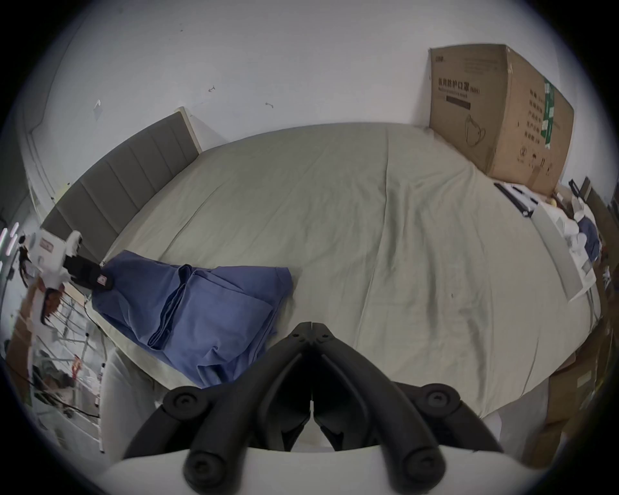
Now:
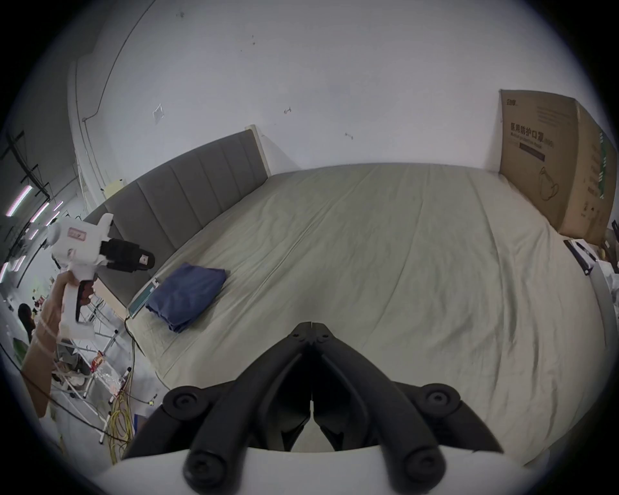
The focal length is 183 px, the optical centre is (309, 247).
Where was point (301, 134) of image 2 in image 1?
[226, 109]
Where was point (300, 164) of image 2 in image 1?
[227, 137]
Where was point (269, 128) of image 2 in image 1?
[196, 107]
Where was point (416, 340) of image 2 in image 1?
[272, 266]
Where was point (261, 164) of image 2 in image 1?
[191, 143]
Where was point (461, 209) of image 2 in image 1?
[361, 155]
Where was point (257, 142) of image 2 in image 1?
[186, 122]
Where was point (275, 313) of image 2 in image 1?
[176, 261]
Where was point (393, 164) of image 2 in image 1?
[313, 126]
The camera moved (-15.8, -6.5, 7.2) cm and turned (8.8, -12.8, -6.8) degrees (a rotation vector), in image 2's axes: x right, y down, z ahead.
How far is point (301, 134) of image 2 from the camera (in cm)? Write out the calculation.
Match in image 1: (226, 109)
Lens distortion: too large to triangulate
Depth ~ 96.5 cm
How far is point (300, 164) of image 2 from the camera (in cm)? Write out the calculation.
Match in image 1: (227, 137)
Lens distortion: too large to triangulate
Depth ~ 110.2 cm
